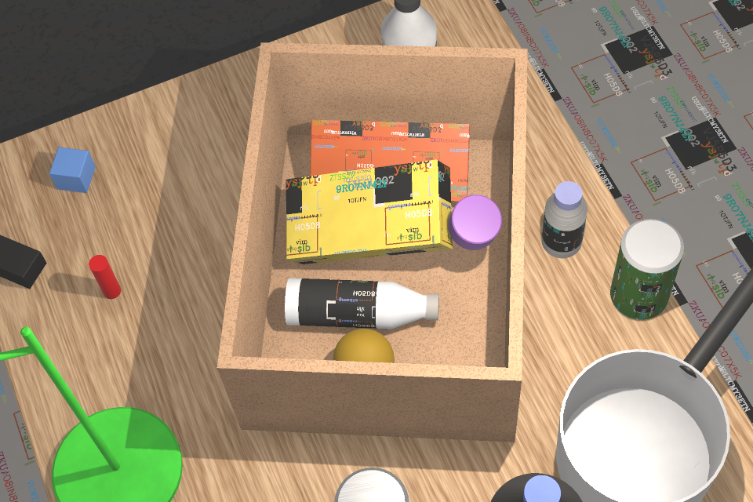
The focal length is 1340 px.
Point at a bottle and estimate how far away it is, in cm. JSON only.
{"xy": [564, 220], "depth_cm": 148.1}
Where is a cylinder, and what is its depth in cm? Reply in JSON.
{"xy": [474, 222], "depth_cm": 144.6}
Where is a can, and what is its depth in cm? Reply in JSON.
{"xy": [646, 268], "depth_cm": 140.4}
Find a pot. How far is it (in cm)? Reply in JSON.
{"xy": [649, 420], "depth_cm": 144.6}
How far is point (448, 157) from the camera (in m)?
1.549
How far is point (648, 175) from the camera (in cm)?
238.5
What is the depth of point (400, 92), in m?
1.554
